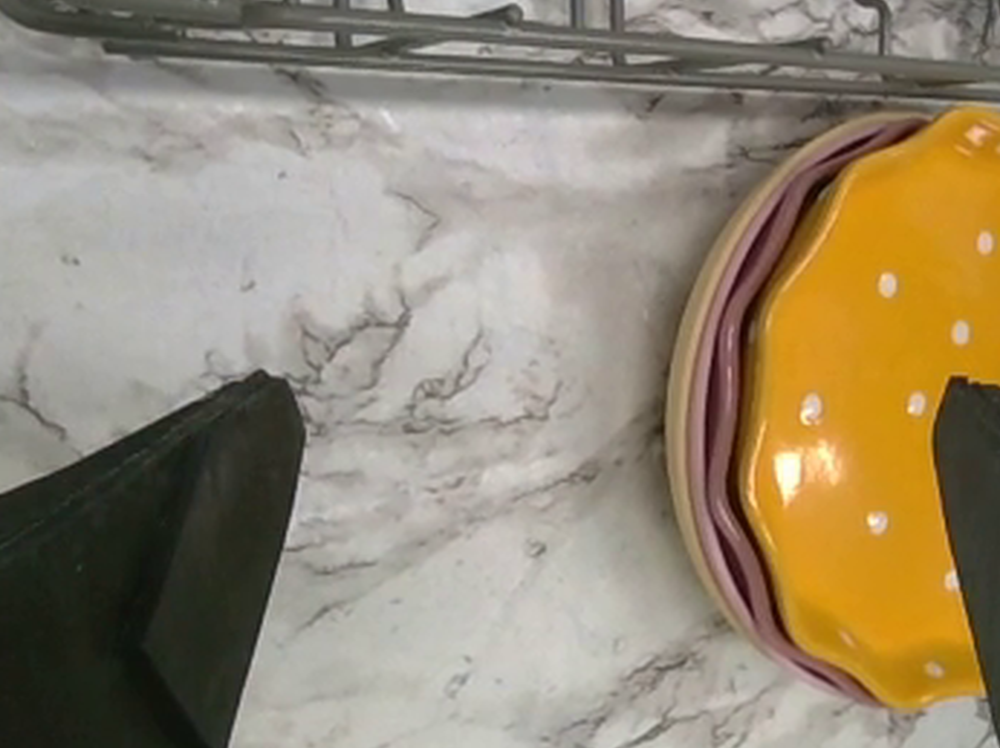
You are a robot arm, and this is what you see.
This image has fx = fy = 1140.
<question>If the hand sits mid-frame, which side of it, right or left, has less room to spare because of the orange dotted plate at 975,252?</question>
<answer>Right</answer>
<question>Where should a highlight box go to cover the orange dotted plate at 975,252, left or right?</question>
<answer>Right</answer>
